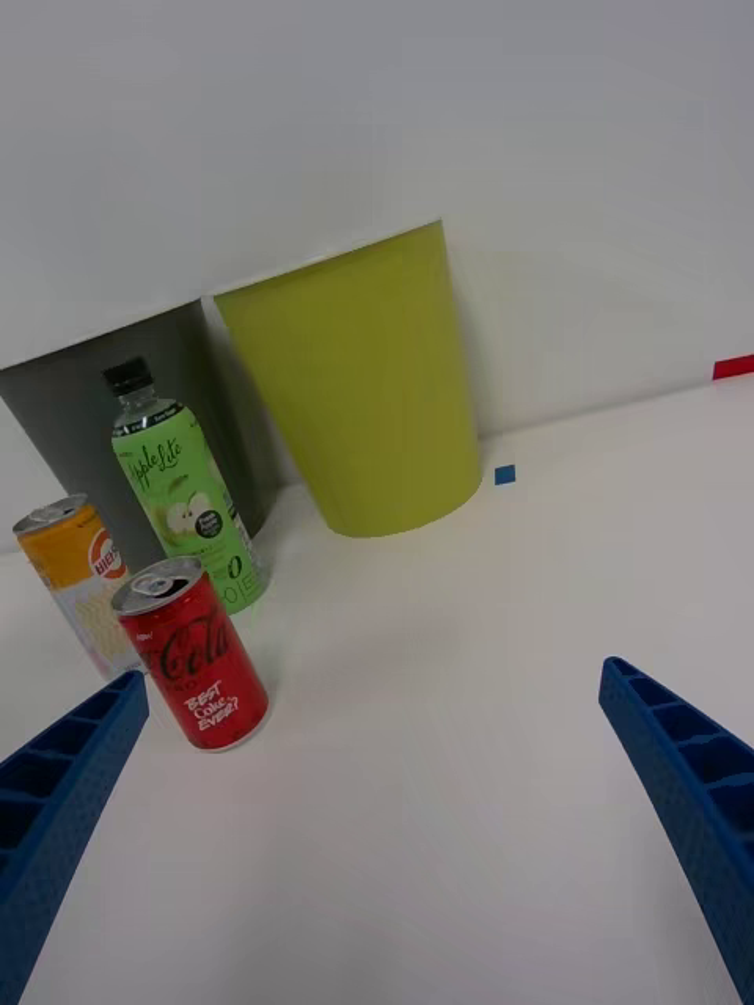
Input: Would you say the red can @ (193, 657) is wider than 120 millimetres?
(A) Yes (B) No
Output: B
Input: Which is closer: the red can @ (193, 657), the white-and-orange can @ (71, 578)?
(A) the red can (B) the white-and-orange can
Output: A
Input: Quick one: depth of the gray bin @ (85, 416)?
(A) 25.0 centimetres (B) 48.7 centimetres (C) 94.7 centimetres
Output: B
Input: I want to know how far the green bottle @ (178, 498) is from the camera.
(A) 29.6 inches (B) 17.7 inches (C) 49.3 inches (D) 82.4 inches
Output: B
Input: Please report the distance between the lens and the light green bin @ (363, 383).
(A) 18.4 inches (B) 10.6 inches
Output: A
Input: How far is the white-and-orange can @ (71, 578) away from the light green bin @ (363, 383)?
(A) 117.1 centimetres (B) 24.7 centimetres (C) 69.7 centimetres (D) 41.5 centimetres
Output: B
